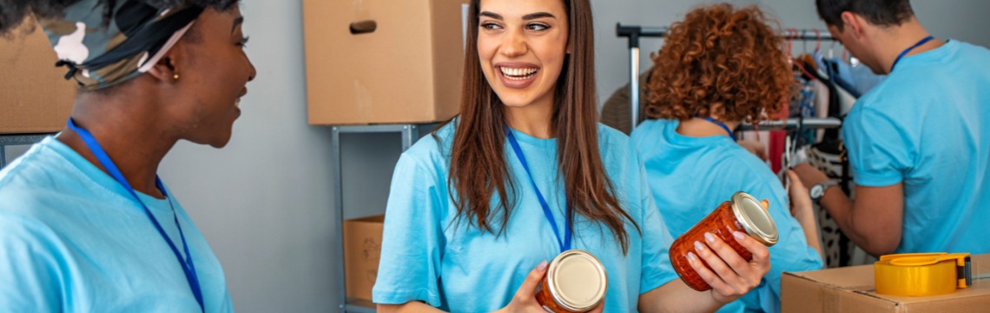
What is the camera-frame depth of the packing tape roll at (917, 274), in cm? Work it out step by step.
Edges: (874, 275), (970, 273)
Real size across the line of sight ≈ 16.0 cm
Apparent size = sqrt((970 - 874)^2 + (275 - 273)^2) = 96 px
Focal length ≈ 630 px
Depth = focal length * real size / apparent size = 630 * 16.0 / 96 = 105.0 cm
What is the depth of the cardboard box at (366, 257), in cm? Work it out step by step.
Edges: (365, 216), (359, 299)
Real size across the line of sight ≈ 28.2 cm
Apparent size = sqrt((365 - 359)^2 + (299 - 216)^2) = 83 px
Depth = focal length * real size / apparent size = 630 * 28.2 / 83 = 214.0 cm
